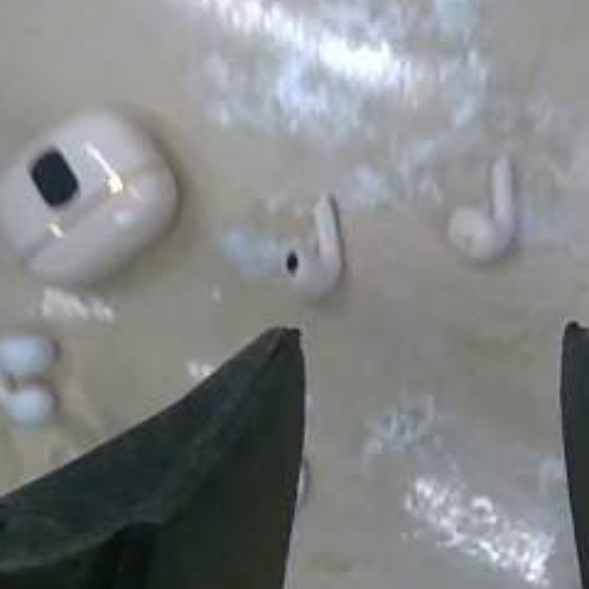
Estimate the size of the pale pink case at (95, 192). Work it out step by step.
True size ≈ 5.2 cm
Edges: (13, 247), (158, 151)
Apparent size = √((158 - 13)² + (247 - 151)²) = 174 px
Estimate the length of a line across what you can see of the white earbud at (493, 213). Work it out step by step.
True size ≈ 2.4 cm
Edges: (462, 253), (513, 190)
Apparent size = √((513 - 462)² + (253 - 190)²) = 81 px
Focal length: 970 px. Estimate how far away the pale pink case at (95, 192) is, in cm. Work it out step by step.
Depth = focal length · true size / apparent size = 970 · 5.2 / 174 = 29.0 cm
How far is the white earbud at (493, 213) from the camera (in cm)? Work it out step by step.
Depth = focal length · true size / apparent size = 970 · 2.4 / 81 = 28.7 cm
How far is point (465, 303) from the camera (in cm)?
28.2
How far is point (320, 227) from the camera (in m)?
0.287
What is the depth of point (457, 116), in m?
0.287
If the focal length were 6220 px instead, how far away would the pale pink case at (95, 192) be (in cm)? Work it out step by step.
Depth = focal length · true size / apparent size = 6220 · 5.2 / 174 = 185.9 cm
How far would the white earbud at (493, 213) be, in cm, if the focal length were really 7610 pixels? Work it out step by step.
Depth = focal length · true size / apparent size = 7610 · 2.4 / 81 = 225.5 cm
